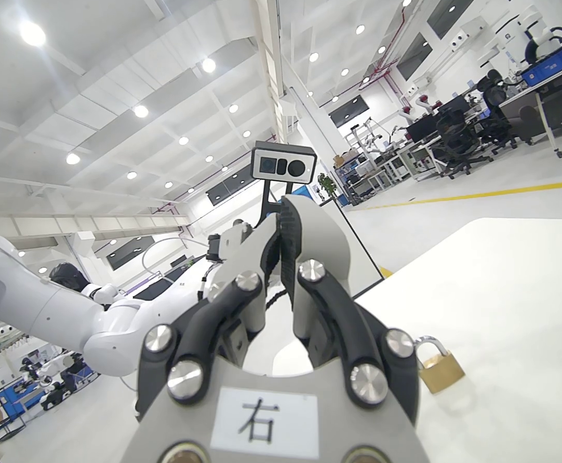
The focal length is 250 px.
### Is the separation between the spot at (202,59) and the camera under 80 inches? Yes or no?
no

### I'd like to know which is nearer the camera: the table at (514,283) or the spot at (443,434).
the spot at (443,434)

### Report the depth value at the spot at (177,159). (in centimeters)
about 542.1 centimeters

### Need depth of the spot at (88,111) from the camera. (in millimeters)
about 3123 millimeters

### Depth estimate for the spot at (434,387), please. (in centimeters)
about 29.1 centimeters

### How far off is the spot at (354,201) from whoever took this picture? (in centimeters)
about 613.7 centimeters

